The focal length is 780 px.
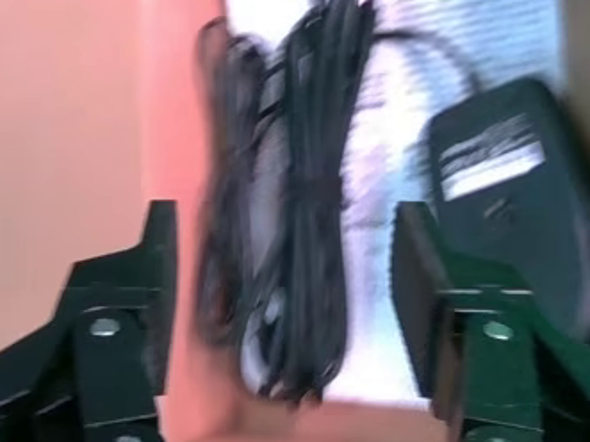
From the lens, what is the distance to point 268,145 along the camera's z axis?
33.9 centimetres

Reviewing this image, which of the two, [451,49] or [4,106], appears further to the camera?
[4,106]

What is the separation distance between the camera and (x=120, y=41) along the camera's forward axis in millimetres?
343

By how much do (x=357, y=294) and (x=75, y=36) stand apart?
17.8 cm

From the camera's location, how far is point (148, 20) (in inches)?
13.22

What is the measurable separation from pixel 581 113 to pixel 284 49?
0.401 ft

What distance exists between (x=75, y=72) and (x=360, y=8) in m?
0.138

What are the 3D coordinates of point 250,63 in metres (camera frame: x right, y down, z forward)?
(-0.020, -0.070, 0.341)

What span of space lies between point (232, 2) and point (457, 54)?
0.365 ft

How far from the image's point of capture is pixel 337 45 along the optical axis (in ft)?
1.028

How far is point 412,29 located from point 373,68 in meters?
0.022

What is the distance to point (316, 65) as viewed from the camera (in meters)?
0.317

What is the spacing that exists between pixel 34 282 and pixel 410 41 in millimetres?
209

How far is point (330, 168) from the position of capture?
0.317m

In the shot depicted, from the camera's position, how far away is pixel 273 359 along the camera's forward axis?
33.3 centimetres

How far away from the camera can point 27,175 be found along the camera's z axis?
374 mm

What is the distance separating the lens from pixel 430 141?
28.8 centimetres

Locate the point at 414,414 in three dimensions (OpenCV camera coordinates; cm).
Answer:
(4.7, 7.6, 31.1)

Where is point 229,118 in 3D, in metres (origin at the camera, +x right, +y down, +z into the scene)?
(-0.030, -0.046, 0.345)
